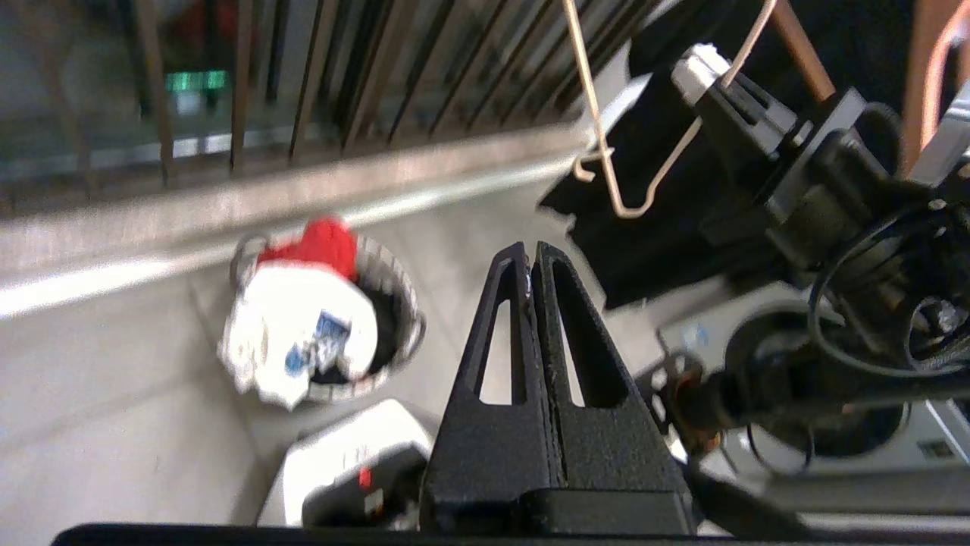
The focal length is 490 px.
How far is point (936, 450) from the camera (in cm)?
131.2
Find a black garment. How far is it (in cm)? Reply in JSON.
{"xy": [648, 252], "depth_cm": 100.0}
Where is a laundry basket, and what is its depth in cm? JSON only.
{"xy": [382, 275], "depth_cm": 119.0}
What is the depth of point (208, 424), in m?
1.20
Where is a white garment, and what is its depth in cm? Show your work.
Location: (294, 294)
Edge pixels: (232, 309), (370, 363)
Size in pixels = √((370 - 232)² + (363 - 309)²) = 148 px
Physical size ≈ 28.3 cm
Depth = focal length · physical size / size in pixels = 490 · 28.3 / 148 = 93.7 cm
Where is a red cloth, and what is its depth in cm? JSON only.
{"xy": [328, 243], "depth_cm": 107.8}
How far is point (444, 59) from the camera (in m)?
1.12
